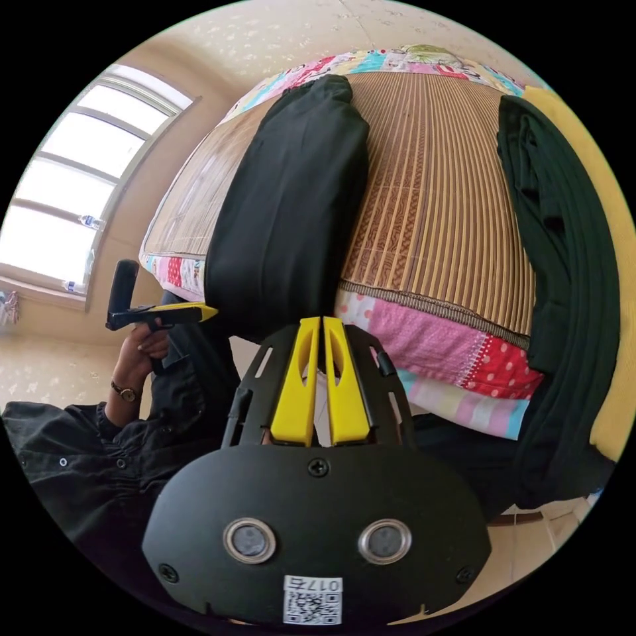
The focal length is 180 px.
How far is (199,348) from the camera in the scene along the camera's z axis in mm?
432

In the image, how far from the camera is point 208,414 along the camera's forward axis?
0.344 metres

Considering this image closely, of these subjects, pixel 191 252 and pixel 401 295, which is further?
pixel 191 252

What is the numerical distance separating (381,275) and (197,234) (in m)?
0.485

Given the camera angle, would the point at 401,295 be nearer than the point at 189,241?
Yes

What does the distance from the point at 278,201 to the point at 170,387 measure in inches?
17.99

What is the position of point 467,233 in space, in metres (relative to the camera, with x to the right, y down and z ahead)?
(0.181, -0.110, 0.163)

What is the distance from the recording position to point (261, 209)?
26.9cm

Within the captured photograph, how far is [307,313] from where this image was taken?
9.13 inches

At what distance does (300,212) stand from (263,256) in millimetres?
83

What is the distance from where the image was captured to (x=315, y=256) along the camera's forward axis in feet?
0.717

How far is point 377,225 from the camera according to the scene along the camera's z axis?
217 mm

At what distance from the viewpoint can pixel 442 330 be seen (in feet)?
0.563

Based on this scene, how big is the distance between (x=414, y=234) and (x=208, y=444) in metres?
0.495

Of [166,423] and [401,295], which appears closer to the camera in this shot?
[401,295]

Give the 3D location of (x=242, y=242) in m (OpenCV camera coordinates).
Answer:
(-0.125, -0.137, 0.279)

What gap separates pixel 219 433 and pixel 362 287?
408mm

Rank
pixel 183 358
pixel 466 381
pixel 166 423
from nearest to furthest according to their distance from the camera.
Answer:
pixel 466 381 < pixel 166 423 < pixel 183 358

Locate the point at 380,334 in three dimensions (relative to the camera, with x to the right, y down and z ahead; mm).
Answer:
(75, 11, 210)

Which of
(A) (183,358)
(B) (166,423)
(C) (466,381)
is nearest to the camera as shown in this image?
(C) (466,381)

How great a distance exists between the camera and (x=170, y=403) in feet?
1.044

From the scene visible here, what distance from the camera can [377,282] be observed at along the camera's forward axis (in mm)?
207
